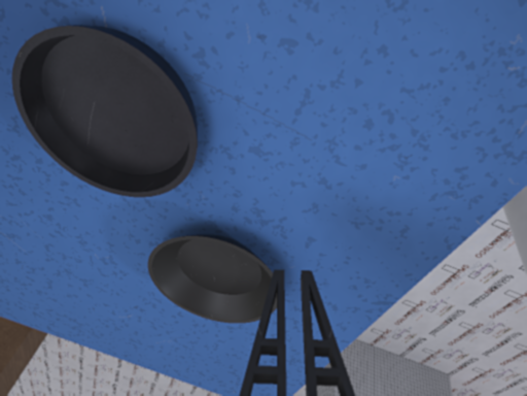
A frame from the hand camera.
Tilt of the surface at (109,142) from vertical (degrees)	90
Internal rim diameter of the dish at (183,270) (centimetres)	8
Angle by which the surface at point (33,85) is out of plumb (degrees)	19
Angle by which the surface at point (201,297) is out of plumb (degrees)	44
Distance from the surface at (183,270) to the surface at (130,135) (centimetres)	10
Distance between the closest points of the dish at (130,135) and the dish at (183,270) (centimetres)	3
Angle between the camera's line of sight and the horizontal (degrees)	47
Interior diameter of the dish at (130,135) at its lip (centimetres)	8
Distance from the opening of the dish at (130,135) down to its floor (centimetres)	1
